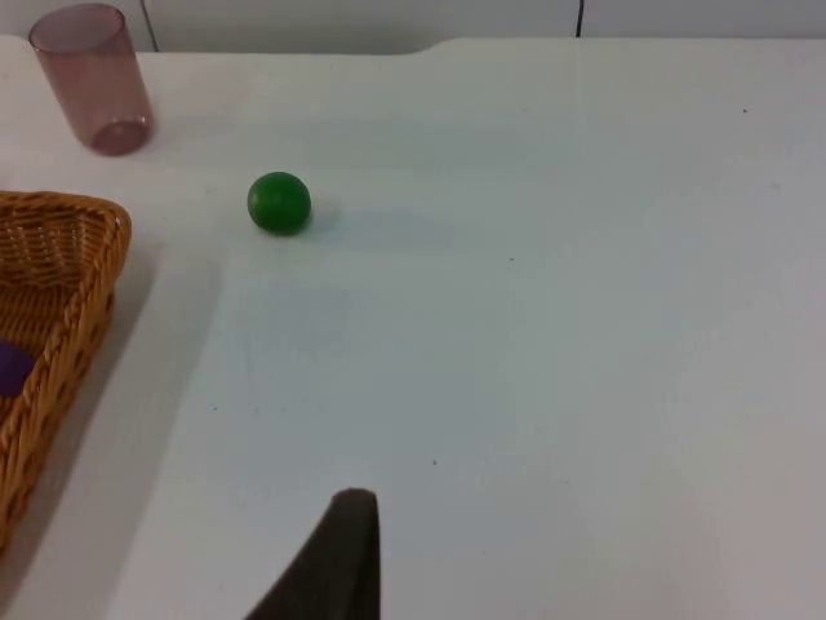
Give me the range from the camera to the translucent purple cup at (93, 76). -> 59.6 cm
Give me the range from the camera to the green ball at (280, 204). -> 55.1 cm
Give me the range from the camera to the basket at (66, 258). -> 53.4 cm
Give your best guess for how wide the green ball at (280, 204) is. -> 4.5 cm
